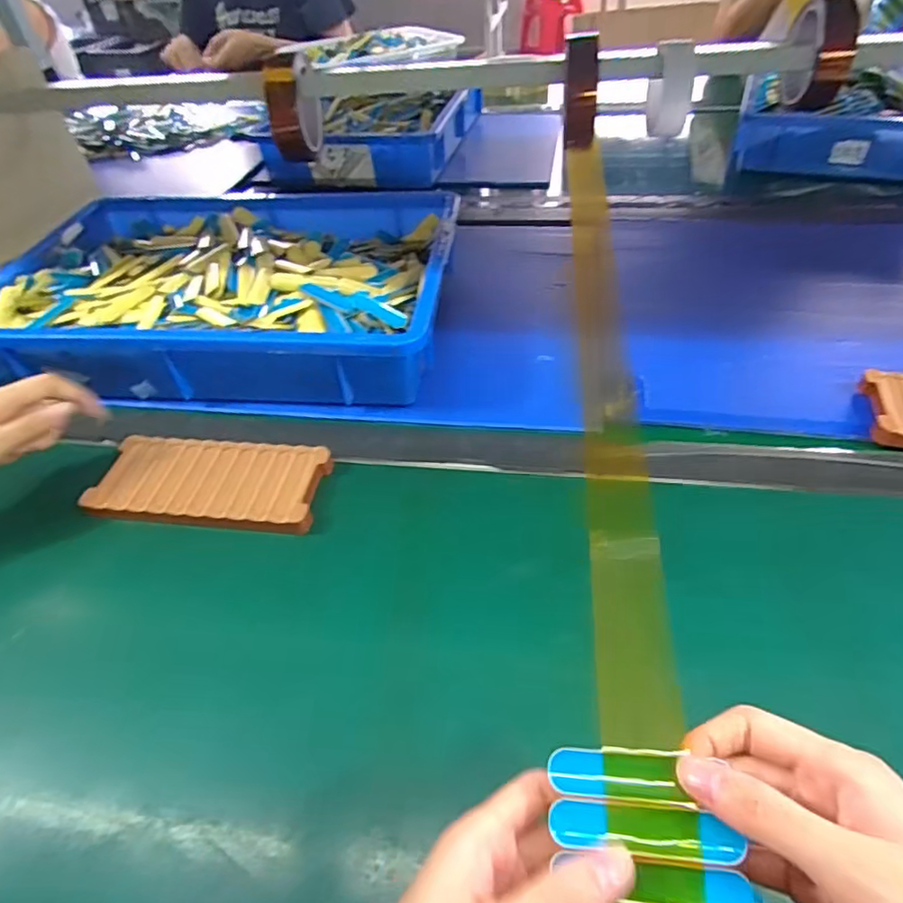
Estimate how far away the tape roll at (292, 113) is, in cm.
62.3
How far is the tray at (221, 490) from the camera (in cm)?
44.3
